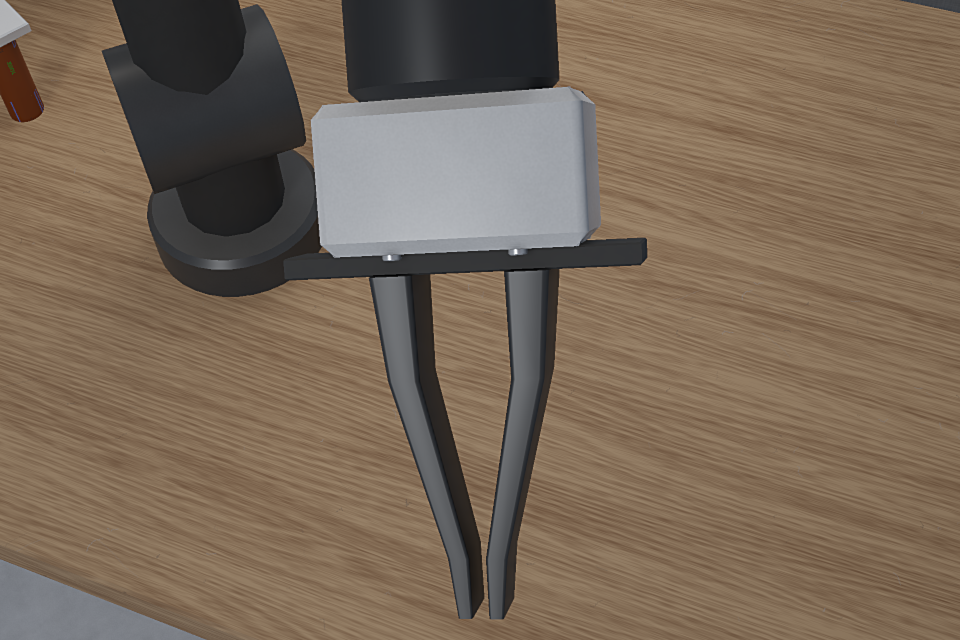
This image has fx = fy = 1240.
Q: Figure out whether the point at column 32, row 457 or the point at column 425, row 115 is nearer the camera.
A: It's the point at column 425, row 115.
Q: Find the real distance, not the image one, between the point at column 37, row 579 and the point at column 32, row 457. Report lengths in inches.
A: 28 inches
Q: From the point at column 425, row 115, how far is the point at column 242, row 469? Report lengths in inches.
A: I get 17 inches.
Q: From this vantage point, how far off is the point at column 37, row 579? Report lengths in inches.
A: Maybe 53 inches.
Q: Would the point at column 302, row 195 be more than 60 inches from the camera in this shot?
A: Nope
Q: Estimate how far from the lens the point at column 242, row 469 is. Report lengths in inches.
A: 27 inches, roughly.
